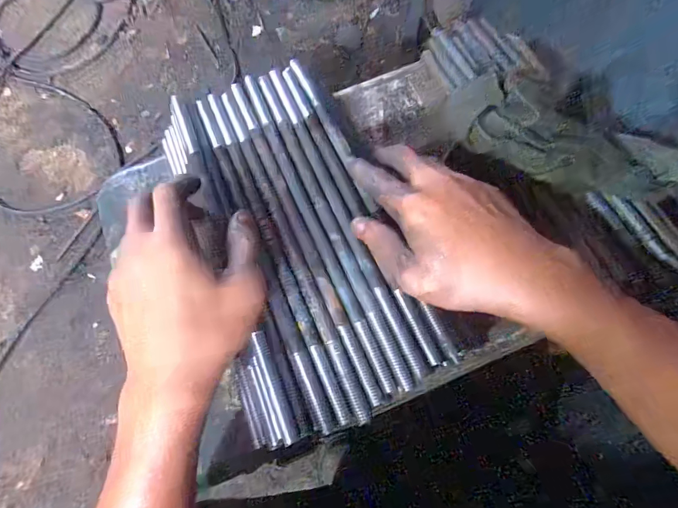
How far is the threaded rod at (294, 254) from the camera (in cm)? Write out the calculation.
Edge pixels: (221, 95), (346, 426)
Actual size ~ 28.5 cm
Size in the image = sqrt((346 - 221)**2 + (426 - 95)**2) = 354 px
Focal length ~ 380 px
Distance = focal length * actual size / size in the image = 380 * 28.5 / 354 = 30.6 cm
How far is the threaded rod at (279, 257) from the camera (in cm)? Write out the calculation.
Edge pixels: (223, 95), (347, 425)
Actual size ~ 28.3 cm
Size in the image = sqrt((347 - 223)**2 + (425 - 95)**2) = 353 px
Distance = focal length * actual size / size in the image = 380 * 28.3 / 353 = 30.5 cm
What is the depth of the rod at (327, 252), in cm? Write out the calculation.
Edge pixels: (258, 81), (389, 395)
Actual size ~ 27.9 cm
Size in the image = sqrt((389 - 258)**2 + (395 - 81)**2) = 340 px
Distance = focal length * actual size / size in the image = 380 * 27.9 / 340 = 31.2 cm
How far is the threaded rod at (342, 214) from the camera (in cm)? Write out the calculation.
Edge pixels: (277, 69), (414, 374)
Actual size ~ 27.9 cm
Size in the image = sqrt((414 - 277)**2 + (374 - 69)**2) = 334 px
Distance = focal length * actual size / size in the image = 380 * 27.9 / 334 = 31.7 cm
